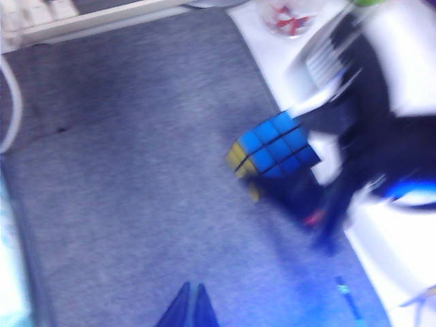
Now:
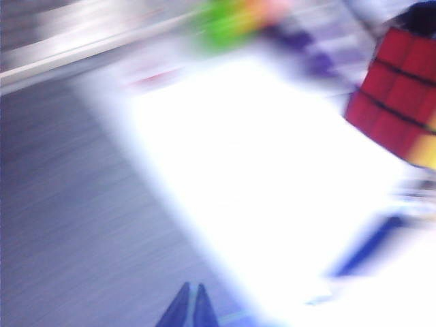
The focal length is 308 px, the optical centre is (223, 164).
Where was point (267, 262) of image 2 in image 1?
[379, 247]
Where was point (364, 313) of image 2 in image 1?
out of view
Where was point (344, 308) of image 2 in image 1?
out of view
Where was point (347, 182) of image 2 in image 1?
out of view
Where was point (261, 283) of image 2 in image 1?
[367, 265]
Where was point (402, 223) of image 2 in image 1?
out of view
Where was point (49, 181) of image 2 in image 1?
[182, 111]
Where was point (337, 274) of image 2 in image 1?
out of view
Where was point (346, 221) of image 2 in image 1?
out of view
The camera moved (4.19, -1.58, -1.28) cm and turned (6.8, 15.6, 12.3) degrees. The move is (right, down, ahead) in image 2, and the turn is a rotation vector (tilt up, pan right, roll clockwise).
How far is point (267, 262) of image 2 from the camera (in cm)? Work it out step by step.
In image 1: (379, 247)
Lens distortion: small
Without the rotation = (379, 247) rotated by (-6.8, -15.6, -12.3) degrees = (304, 252)
Parallax in x = 304 - 267 = 37 px
Pixels from centre = 304 - 223 = 81 px
Depth = (focal length × move right - pixels from centre × move ahead) / parallax = (308 × 4.19 - 81 × (-1.28)) / 37 = (1290.52 - (-103.68)) / 37 = 1394.2 / 37 = 37.7 cm
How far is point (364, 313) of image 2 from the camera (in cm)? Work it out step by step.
In image 1: out of view, so can't triangulate
Depth by eye ≈ 39.5 cm
